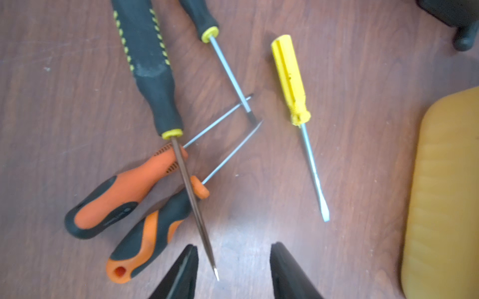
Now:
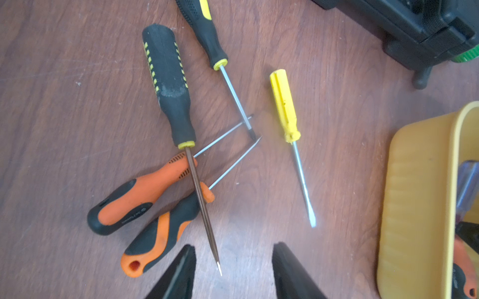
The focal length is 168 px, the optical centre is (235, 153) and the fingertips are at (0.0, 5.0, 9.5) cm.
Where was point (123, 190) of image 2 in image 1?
[102, 189]
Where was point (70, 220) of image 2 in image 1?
[53, 221]
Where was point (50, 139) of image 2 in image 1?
[23, 134]
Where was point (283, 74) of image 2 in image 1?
[287, 41]
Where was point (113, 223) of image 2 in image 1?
[92, 226]
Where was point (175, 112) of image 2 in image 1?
[155, 95]
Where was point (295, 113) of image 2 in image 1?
[304, 89]
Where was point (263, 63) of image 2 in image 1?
[264, 30]
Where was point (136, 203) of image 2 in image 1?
[117, 204]
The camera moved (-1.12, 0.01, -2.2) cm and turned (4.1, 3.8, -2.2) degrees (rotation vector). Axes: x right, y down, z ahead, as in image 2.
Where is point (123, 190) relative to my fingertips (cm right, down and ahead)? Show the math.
Same point in image 1: (102, 189)
Lens distortion: small
With the camera's turn undone = (102, 189) rotated by (-4.1, -3.8, 2.2) degrees = (79, 199)
Shift in x = 79 - 123 = -44 px
Pixels from centre = 79 - 235 = -156 px
Depth = (focal length · move right - pixels from centre · move ahead) / shift = (168 · (-1.12) - (-156) · (-2.2)) / (-44) = (-188.16 - 343.2) / (-44) = -531.36 / (-44) = 12.1 cm
Right of the camera ≈ -8.1 cm
Down from the camera ≈ 2.5 cm
From the fingertips = (right, down, depth) - fingertips = (-8.1, 2.5, 12.1) - (0.0, 5.0, 9.5) = (-8.1, -2.5, 2.6) cm
If I closed now, would that point be between the fingertips? no
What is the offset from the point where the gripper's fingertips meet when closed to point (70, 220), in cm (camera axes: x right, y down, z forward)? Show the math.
Same point in image 1: (53, 221)
Lens distortion: small
With the camera's turn undone = (53, 221) rotated by (-4.1, -3.8, 2.2) degrees = (17, 234)
Shift in x = 17 - 70 = -53 px
Pixels from centre = 17 - 235 = -218 px
Depth = (focal length · move right - pixels from centre · move ahead) / shift = (168 · (-1.12) - (-218) · (-2.2)) / (-53) = (-188.16 - 479.6) / (-53) = -667.76 / (-53) = 12.6 cm
Right of the camera ≈ -12.5 cm
Down from the camera ≈ 4.7 cm
From the fingertips = (right, down, depth) - fingertips = (-12.5, 4.7, 12.6) - (0.0, 5.0, 9.5) = (-12.5, -0.3, 3.1) cm
If I closed now, would that point be between the fingertips? no
